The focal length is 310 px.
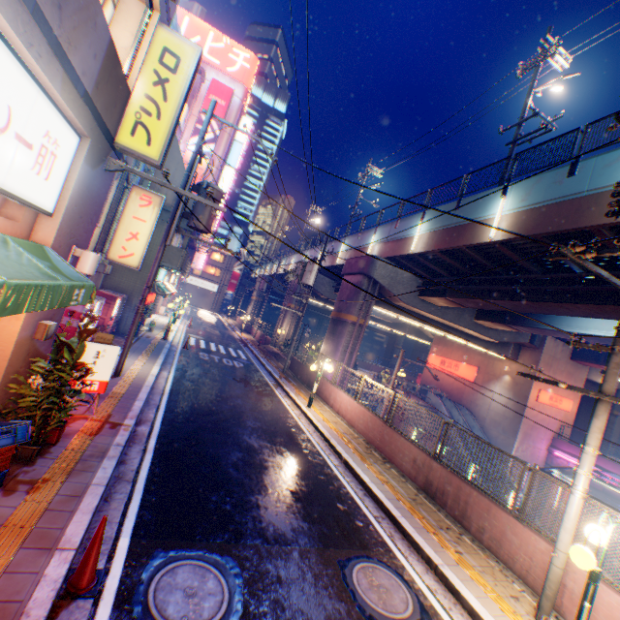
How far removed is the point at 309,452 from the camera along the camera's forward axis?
990cm

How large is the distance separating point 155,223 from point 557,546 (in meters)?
15.7

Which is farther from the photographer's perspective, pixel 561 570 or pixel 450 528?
pixel 450 528

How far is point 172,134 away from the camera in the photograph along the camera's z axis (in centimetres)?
623

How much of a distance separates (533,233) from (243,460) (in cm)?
1230

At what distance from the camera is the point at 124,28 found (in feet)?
18.8

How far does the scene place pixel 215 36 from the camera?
36438mm

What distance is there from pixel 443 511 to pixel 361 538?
323cm

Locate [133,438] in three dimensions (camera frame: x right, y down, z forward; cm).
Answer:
(-419, 304, 734)

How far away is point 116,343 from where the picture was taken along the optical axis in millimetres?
14469

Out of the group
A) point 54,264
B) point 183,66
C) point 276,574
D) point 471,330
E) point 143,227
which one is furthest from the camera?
point 471,330

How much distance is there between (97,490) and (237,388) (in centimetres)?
927

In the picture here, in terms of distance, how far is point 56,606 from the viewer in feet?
11.4

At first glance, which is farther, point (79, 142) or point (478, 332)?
point (478, 332)

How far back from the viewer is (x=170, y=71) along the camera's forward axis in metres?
6.08

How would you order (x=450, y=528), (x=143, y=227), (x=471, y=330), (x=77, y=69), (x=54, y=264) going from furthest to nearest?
(x=471, y=330)
(x=143, y=227)
(x=450, y=528)
(x=54, y=264)
(x=77, y=69)

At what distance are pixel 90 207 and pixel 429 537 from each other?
984 centimetres

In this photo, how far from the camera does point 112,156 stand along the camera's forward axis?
5.96m

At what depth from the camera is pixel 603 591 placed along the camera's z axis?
17.6ft

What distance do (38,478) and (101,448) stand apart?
4.31 feet

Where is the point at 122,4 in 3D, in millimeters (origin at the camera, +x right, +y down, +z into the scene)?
(-3437, -5604, 5684)

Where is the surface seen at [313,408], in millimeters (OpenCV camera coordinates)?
(159, 4599, 14500)
